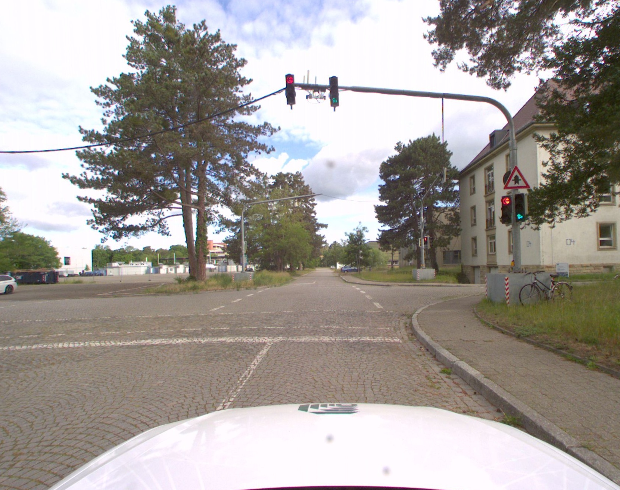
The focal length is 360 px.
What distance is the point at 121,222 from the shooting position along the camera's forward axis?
94.3 ft

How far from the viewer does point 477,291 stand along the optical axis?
18.1 metres

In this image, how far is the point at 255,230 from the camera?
184 ft

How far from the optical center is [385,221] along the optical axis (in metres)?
43.4

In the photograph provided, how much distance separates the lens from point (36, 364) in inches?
249

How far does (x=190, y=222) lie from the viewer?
29947 millimetres

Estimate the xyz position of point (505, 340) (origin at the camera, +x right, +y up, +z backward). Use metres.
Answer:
(3.56, -1.72, -6.35)

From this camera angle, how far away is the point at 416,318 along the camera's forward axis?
9.67 m

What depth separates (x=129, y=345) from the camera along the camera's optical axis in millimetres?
7582

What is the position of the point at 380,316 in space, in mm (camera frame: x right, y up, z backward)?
(2135, -2136, -10699)

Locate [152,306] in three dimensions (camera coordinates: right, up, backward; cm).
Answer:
(-667, -263, -1548)

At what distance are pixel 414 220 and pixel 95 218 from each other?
37898 mm

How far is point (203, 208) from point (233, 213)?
3823 mm

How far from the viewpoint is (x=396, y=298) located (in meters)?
15.7

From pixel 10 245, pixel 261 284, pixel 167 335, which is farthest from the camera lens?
pixel 10 245

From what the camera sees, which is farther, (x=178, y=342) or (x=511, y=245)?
(x=511, y=245)

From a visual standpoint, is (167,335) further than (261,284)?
No

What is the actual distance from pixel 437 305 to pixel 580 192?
675 cm

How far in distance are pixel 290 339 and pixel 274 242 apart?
5060 cm

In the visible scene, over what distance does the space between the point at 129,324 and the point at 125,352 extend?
175 inches

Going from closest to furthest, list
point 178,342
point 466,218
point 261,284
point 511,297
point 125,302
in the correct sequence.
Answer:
point 178,342 → point 511,297 → point 125,302 → point 261,284 → point 466,218

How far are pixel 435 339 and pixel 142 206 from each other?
2513 centimetres

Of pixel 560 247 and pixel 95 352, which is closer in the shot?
pixel 95 352
